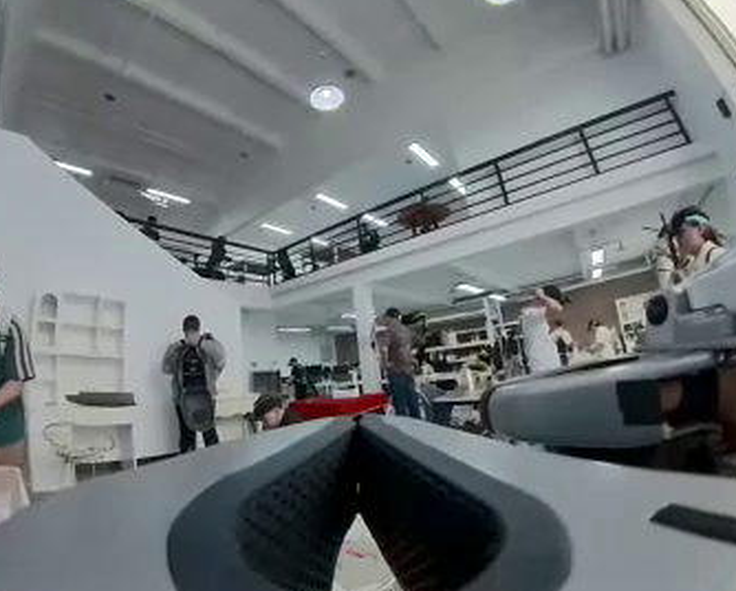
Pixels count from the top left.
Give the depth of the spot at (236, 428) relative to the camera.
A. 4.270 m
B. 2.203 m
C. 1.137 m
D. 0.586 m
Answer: A
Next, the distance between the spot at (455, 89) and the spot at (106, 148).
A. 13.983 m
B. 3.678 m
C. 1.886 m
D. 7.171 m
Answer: D
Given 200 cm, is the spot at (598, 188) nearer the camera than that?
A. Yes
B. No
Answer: B
